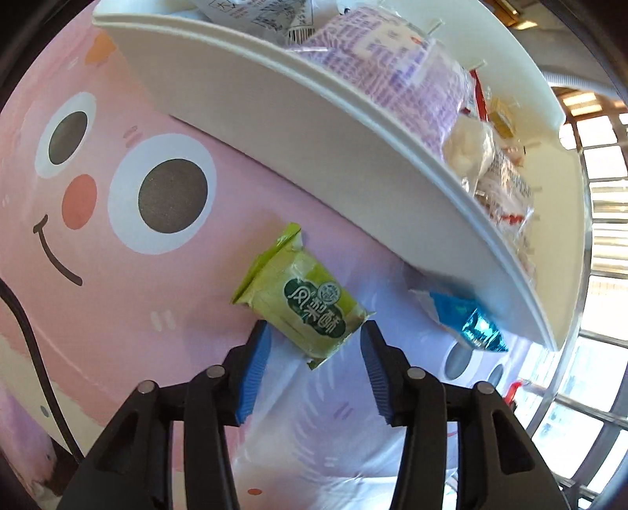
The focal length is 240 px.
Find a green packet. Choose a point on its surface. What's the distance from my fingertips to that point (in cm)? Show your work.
Where the fingertips would meet: at (311, 329), depth: about 13.1 cm
Green packet: at (286, 285), depth: about 10.3 cm
Ahead = object depth - fingertip depth = 10.3 - 13.1 = -2.8 cm
Right of the fingertips: about -1.1 cm
Down from the fingertips: about -2.6 cm
Distance = sqrt(ahead^2 + right^2 + down^2) = sqrt((-2.8)^2 + (-1.1)^2 + (-2.6)^2) = 4.0 cm
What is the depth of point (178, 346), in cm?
11.2
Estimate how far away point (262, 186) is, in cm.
11.8
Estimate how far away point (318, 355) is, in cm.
11.0
